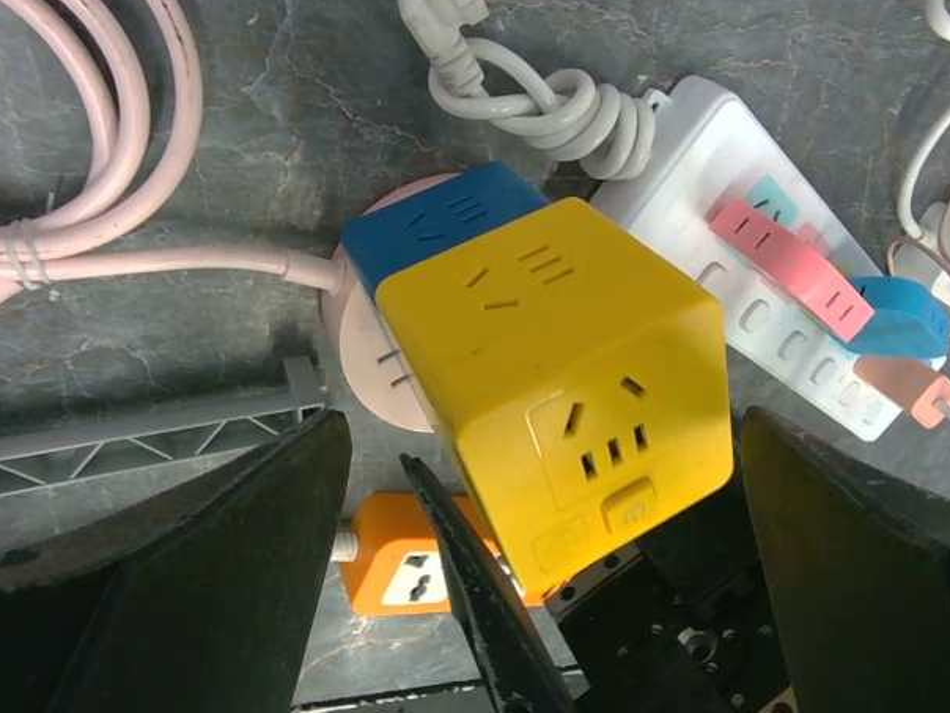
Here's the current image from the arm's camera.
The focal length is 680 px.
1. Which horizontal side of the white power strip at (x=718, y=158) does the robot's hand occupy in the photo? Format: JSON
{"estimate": "left"}
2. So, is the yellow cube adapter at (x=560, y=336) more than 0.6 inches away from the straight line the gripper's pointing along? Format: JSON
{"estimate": true}
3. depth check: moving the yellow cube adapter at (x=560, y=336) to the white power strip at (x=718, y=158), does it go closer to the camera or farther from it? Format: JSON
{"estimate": "farther"}
